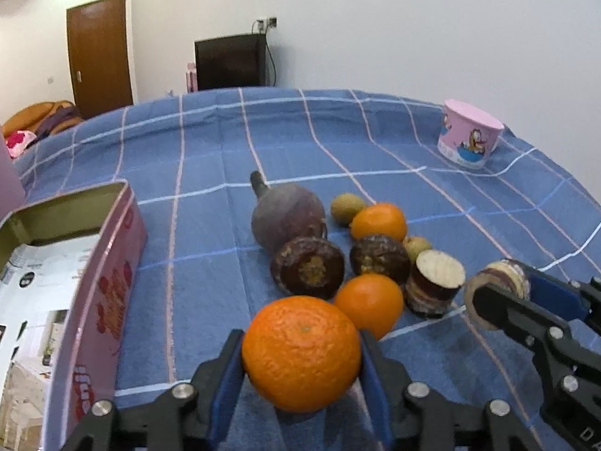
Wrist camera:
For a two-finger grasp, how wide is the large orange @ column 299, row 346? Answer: 0.043 m
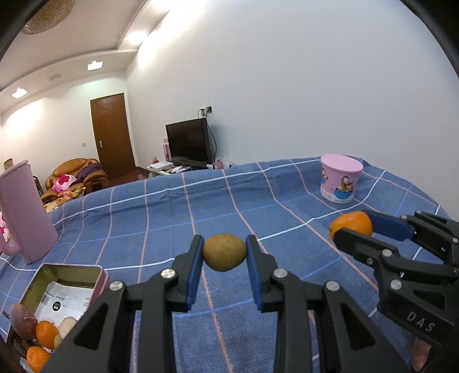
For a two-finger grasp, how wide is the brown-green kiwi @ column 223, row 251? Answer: 0.027 m
